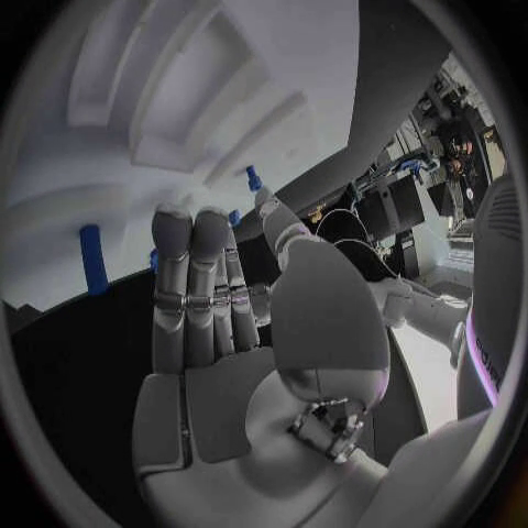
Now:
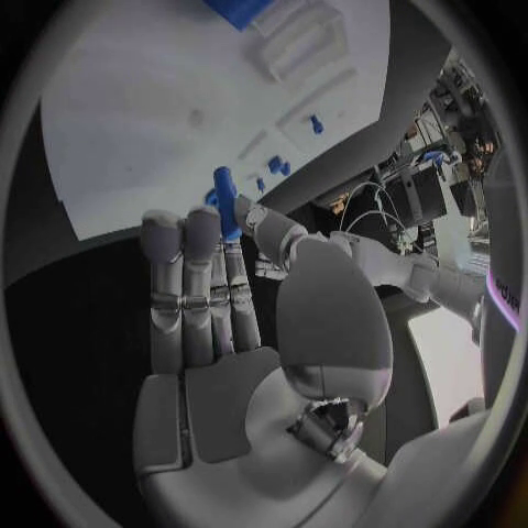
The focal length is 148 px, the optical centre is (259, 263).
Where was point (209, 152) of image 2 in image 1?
[131, 230]
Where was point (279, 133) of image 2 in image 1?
[214, 188]
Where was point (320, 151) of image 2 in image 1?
[279, 186]
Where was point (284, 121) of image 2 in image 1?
[213, 176]
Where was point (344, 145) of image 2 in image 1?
[310, 174]
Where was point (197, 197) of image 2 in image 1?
[142, 256]
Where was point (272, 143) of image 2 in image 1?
[208, 198]
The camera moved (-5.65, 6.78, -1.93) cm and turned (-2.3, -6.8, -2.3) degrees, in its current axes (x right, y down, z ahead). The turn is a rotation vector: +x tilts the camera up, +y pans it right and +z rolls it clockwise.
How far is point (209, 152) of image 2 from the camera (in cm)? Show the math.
Match in image 1: (131, 230)
Lens distortion: too large to triangulate
Depth by eye ≈ 15.0 cm
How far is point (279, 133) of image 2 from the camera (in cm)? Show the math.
Match in image 1: (214, 188)
Lens distortion: too large to triangulate
Depth by eye ≈ 17.0 cm
